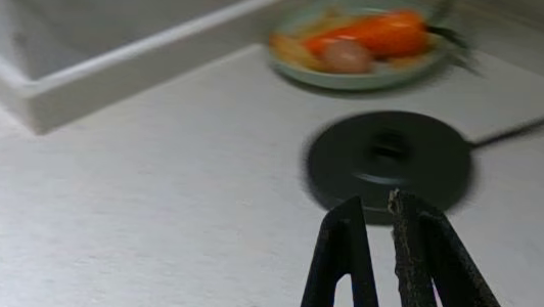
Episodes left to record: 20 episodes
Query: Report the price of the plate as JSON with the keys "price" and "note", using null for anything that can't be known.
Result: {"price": null, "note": "can't tell from the photo"}
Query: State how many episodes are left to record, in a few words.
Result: 20 episodes
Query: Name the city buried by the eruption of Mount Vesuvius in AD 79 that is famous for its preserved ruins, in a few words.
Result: Pompeii
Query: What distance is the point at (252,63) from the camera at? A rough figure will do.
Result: About 70cm from the camera.
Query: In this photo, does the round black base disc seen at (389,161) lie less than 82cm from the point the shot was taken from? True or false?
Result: True
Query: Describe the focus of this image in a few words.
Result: Blurry and soft
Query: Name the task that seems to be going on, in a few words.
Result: Gripper reaching over a countertop
